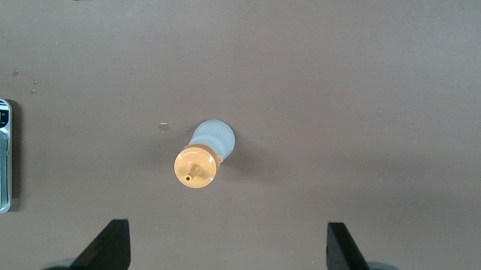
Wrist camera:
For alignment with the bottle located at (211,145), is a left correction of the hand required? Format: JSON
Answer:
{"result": true}
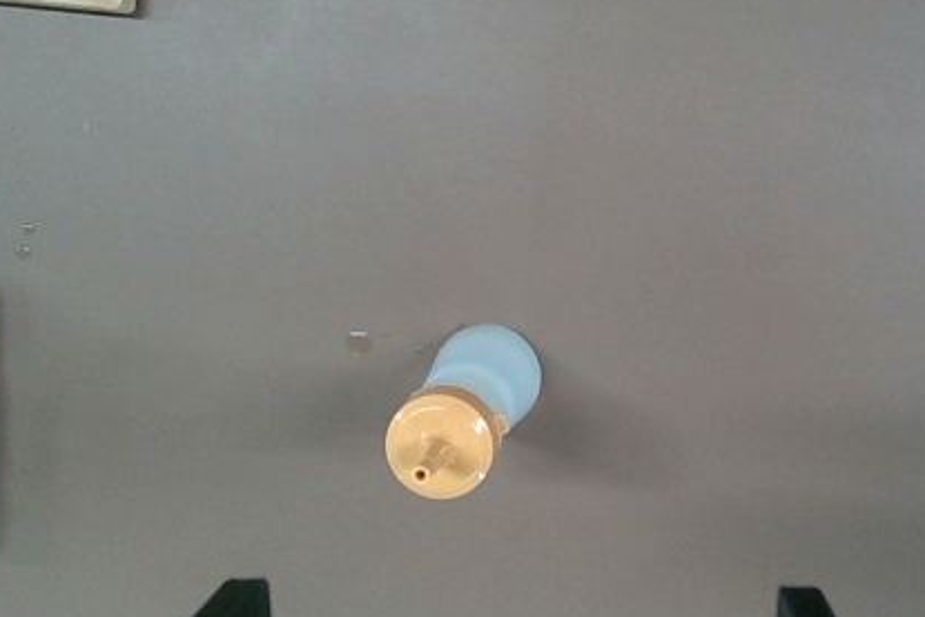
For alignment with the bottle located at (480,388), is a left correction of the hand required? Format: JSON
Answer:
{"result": true}
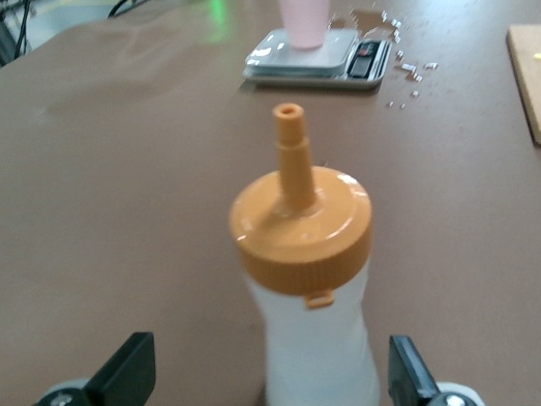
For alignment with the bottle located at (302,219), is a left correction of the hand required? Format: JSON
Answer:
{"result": false}
